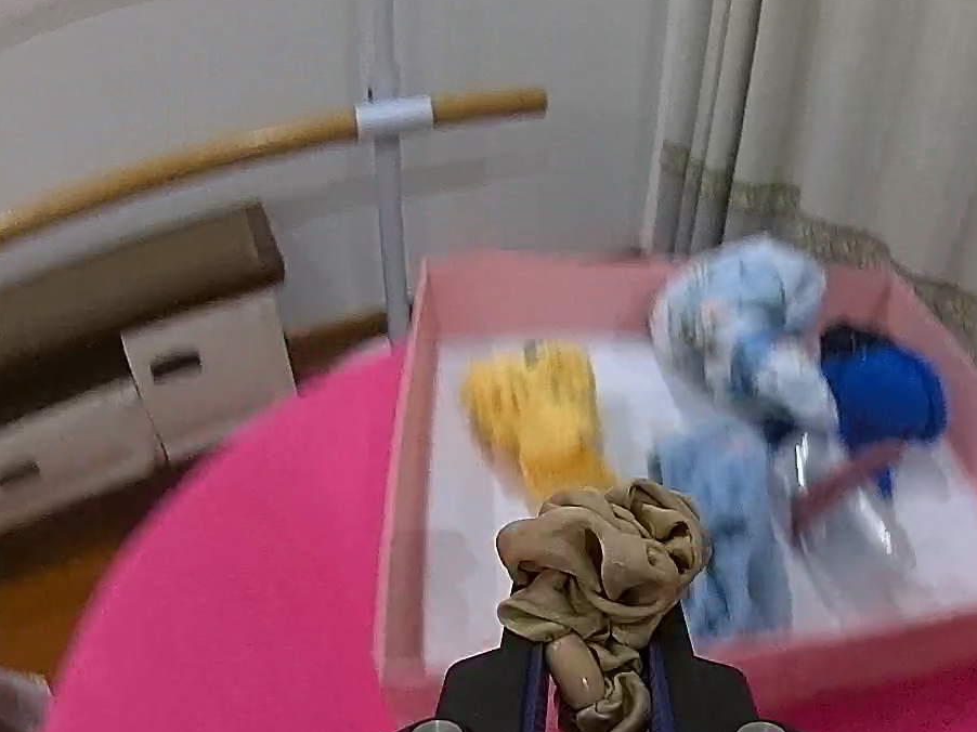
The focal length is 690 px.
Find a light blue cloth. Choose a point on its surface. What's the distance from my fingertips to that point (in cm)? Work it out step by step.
Where the fingertips would meet: pixel (569, 596), depth ≈ 13.1 cm
Light blue cloth: pixel (734, 318), depth ≈ 34.1 cm
Forward = object depth − fingertip depth = 34.1 − 13.1 = 21.0 cm
Right of the fingertips ≈ 8.4 cm
Down from the fingertips ≈ -8.5 cm
Distance = √(forward² + right² + down²) = √(21.0² + 8.4² + (-8.5)²) = 24.2 cm
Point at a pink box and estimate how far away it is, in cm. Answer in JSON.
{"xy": [487, 293], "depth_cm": 40.9}
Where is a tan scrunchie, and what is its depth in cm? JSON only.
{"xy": [596, 567], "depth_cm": 10.8}
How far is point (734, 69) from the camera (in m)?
1.385
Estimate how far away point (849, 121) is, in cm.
114.0
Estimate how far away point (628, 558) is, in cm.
10.5
